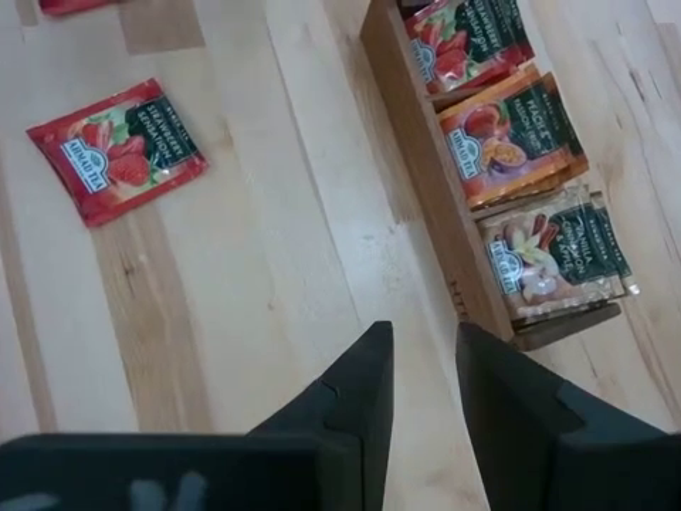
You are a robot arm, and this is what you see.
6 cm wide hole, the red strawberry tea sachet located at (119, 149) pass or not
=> no
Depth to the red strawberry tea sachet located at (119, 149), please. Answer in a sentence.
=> The depth of the red strawberry tea sachet located at (119, 149) is 10.4 in.
